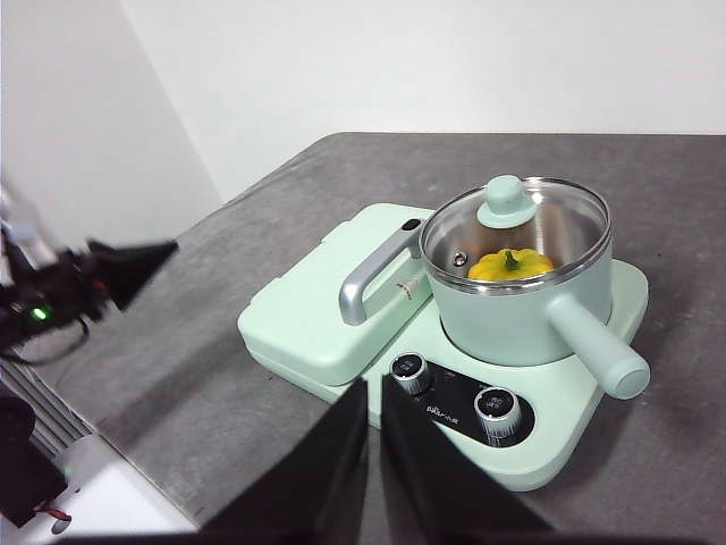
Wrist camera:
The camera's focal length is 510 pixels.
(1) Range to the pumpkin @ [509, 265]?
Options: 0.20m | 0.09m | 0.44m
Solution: 0.44m
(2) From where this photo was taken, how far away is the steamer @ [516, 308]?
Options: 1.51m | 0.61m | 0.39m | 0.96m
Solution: 0.39m
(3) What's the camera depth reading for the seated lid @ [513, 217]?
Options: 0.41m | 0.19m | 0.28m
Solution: 0.41m
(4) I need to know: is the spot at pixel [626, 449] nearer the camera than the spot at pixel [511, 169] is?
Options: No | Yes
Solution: Yes
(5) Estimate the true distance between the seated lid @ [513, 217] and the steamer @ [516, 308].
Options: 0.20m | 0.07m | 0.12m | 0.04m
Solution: 0.07m
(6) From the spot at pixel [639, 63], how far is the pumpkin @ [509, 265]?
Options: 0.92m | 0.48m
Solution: 0.48m
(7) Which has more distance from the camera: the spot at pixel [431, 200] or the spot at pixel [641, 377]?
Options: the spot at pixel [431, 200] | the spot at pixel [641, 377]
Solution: the spot at pixel [431, 200]
